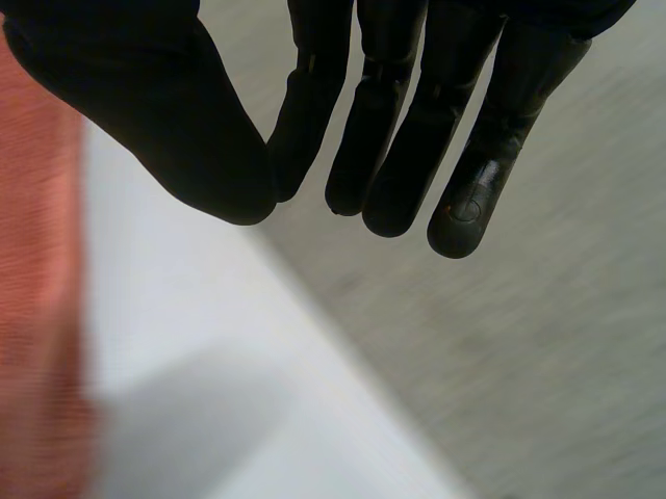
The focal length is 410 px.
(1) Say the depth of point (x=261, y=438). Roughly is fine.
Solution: ~0.38 m
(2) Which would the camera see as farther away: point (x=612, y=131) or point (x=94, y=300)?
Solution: point (x=612, y=131)
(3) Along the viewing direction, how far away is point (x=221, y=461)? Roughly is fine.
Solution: ~0.33 m
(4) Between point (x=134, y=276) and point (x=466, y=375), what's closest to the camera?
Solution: point (x=134, y=276)
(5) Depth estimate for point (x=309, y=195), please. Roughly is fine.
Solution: ~0.66 m
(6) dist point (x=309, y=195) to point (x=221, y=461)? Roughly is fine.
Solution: ~0.42 m
